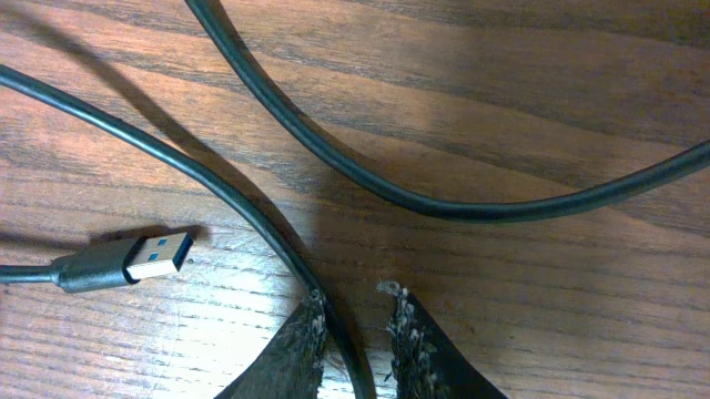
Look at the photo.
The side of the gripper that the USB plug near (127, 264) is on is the left.
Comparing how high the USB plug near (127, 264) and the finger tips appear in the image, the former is higher.
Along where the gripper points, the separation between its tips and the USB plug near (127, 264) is 5 mm.
